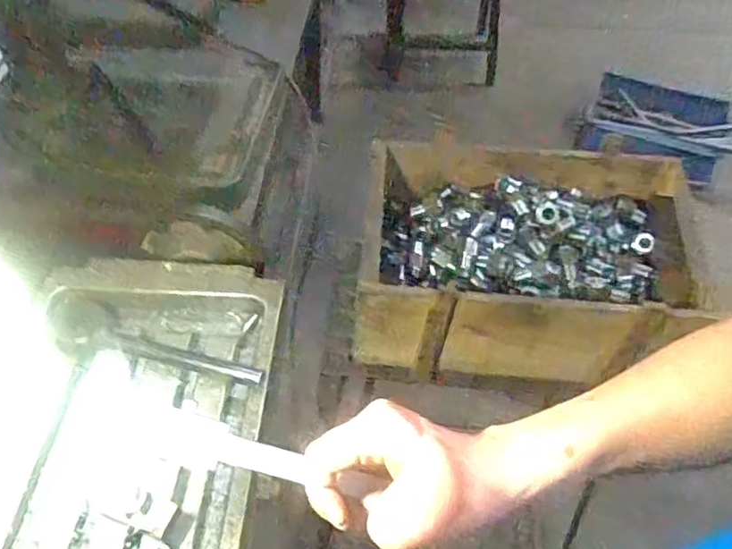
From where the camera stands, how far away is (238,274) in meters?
0.643

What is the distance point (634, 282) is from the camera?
75.0 centimetres

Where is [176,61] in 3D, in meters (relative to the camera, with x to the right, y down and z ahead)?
(-0.334, -0.376, 1.122)

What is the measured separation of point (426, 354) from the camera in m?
0.719

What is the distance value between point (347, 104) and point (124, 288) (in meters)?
0.616

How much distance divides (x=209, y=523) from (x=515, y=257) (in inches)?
17.01

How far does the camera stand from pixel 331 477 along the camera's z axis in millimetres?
350

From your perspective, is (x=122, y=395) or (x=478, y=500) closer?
(x=478, y=500)

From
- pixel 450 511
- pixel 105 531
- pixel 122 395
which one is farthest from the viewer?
pixel 122 395

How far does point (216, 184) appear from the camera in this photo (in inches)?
40.58

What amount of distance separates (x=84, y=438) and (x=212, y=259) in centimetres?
26.1

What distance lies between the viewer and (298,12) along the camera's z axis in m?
1.193

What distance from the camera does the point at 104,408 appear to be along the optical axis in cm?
54.6

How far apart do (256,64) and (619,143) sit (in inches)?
27.41

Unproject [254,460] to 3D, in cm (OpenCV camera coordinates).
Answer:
(-6.1, 10.1, 35.0)

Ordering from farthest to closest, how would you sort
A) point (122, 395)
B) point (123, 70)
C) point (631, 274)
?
point (123, 70), point (631, 274), point (122, 395)

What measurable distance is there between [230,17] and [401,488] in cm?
109.9

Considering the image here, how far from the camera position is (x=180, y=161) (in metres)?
1.015

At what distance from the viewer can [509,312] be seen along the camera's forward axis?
65.3 centimetres

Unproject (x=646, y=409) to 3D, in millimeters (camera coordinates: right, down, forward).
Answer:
(157, 76, 376)

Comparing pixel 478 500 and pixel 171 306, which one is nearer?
pixel 478 500

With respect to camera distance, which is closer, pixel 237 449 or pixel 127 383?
pixel 237 449

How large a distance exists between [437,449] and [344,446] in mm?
51
